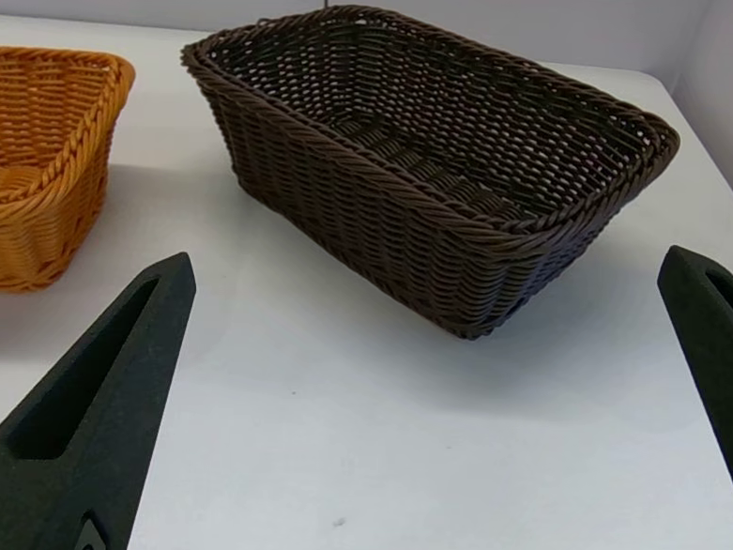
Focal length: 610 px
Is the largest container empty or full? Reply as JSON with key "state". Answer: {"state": "empty"}
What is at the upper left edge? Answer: It is an orange-tan wicker basket, partly out of view.
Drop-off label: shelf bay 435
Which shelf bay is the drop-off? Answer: The drop-off is shelf bay 435.
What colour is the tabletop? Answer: White
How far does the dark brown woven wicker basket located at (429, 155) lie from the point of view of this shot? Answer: 496 millimeters
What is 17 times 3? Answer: 17 times 3 is 51.
